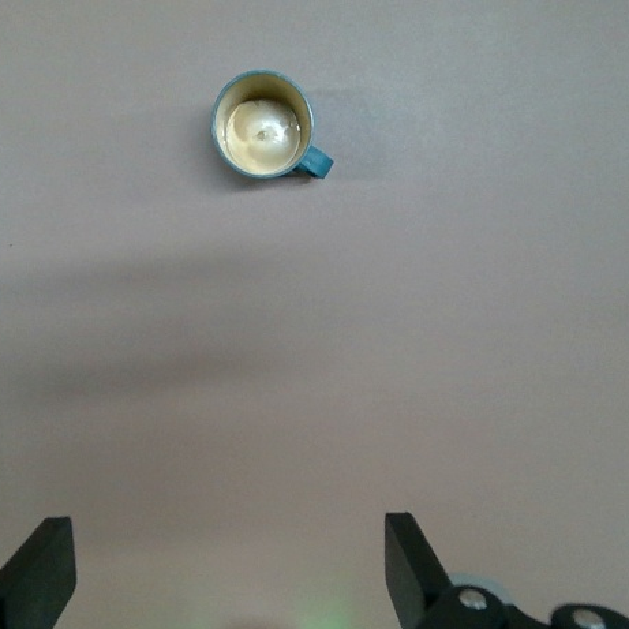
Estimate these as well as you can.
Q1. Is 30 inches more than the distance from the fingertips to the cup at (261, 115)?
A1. yes

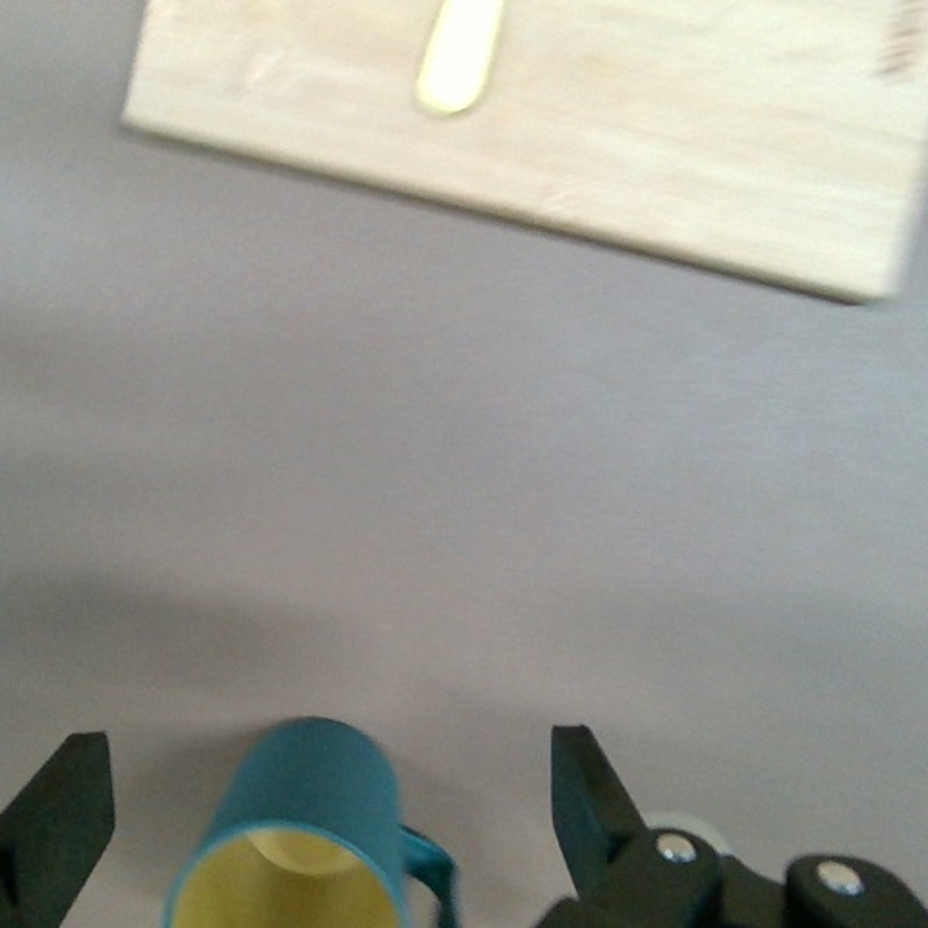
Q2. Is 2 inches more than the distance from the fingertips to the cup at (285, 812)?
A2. no

